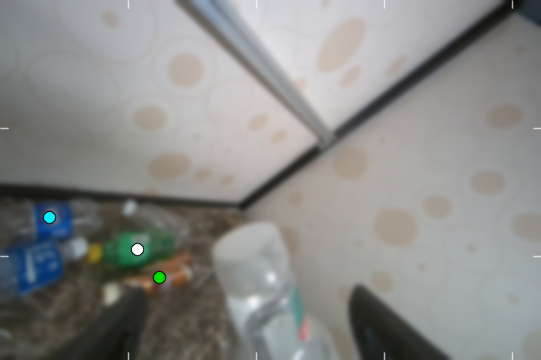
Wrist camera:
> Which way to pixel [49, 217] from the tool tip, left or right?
The answer is left.
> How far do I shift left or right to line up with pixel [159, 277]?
About 16.6 cm to the left, I think.
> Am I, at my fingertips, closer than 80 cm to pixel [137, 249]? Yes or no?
Yes
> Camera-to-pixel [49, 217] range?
It's about 31.8 cm away.
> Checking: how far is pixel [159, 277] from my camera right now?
Pixel [159, 277] sits about 39.8 cm away.
